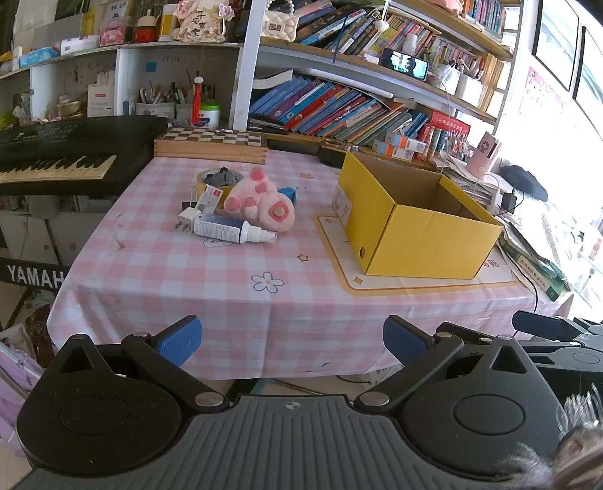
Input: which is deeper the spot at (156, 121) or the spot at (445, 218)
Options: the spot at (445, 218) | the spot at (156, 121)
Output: the spot at (156, 121)
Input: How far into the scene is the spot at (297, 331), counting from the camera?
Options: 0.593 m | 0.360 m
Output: 0.360 m
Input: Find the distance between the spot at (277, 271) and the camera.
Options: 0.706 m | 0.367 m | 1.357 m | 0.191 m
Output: 0.367 m
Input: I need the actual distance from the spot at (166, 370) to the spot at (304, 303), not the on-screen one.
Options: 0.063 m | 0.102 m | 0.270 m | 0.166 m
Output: 0.270 m
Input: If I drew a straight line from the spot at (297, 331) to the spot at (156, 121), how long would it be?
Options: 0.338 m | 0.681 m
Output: 0.681 m
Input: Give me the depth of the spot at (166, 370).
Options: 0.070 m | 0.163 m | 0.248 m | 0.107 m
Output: 0.070 m
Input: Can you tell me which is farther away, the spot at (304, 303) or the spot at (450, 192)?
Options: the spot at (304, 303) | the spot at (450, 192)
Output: the spot at (450, 192)
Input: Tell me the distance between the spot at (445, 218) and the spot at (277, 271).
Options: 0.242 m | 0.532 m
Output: 0.242 m
